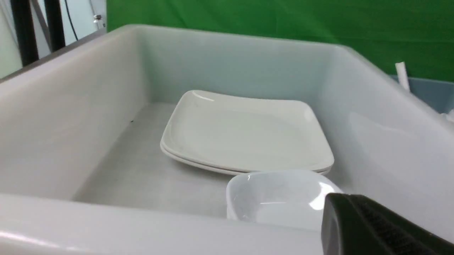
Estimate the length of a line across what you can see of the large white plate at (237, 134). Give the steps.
Real size ≈ 23.8 cm
Opposite edges: (167, 125), (327, 142)
Size in pixels = √((327 - 167)² + (142 - 125)²) = 161 px
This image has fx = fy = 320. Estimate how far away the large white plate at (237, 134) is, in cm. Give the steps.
Depth = focal length × real size / size in pixels = 320 × 23.8 / 161 = 47.3 cm
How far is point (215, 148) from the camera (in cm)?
46.2
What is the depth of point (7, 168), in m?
0.261
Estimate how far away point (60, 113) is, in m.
0.331
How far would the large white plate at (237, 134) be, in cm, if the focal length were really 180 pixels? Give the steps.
Depth = focal length × real size / size in pixels = 180 × 23.8 / 161 = 26.6 cm
